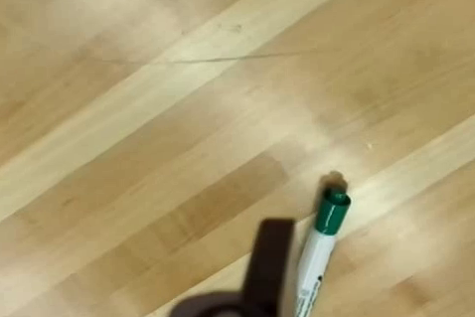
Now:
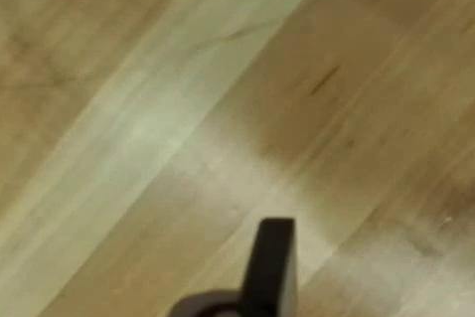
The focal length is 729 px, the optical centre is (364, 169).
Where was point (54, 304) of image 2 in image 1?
[87, 164]
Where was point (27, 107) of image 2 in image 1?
[97, 69]
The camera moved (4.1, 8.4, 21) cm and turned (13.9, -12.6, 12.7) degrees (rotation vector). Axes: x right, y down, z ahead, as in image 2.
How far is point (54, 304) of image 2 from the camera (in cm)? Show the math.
Same point in image 1: (87, 164)
Lens distortion: small
With the camera's turn undone = (87, 164) rotated by (-13.9, 12.6, -12.7) degrees = (277, 382)
Parallax in x = 277 - 54 = 223 px
Pixels from centre = 277 - 364 = -87 px
Depth = (focal length * move right - pixels from centre * move ahead) / parallax = (729 * 4.1 - (-87) * 21) / 223 = (2988.9 - (-1827)) / 223 = 4815.9 / 223 = 21.6 cm
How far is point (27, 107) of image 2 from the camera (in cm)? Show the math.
Same point in image 1: (97, 69)
Lens distortion: small
With the camera's turn undone = (97, 69) rotated by (-13.9, 12.6, -12.7) degrees = (271, 288)
Parallax in x = 271 - 27 = 244 px
Pixels from centre = 271 - 364 = -93 px
Depth = (focal length * move right - pixels from centre * move ahead) / parallax = (729 * 4.1 - (-93) * 21) / 244 = (2988.9 - (-1953)) / 244 = 4941.9 / 244 = 20.3 cm
